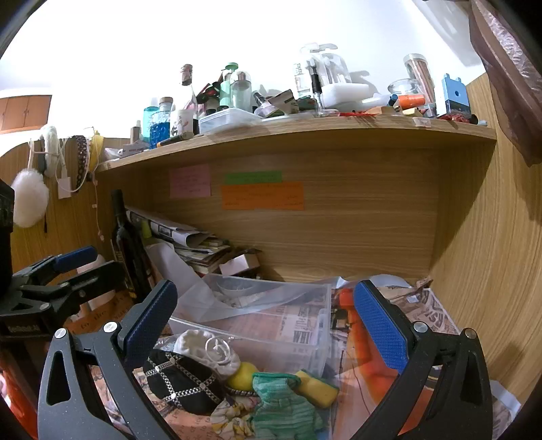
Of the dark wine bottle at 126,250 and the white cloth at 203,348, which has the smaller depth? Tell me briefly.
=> The white cloth, I think.
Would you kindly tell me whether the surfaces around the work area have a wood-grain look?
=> Yes, the panels around the work area have a wood-grain look.
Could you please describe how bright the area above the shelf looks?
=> The area above the shelf is very bright and looks almost pure white.
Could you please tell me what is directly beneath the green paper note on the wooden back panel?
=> An orange paper note is directly beneath it.
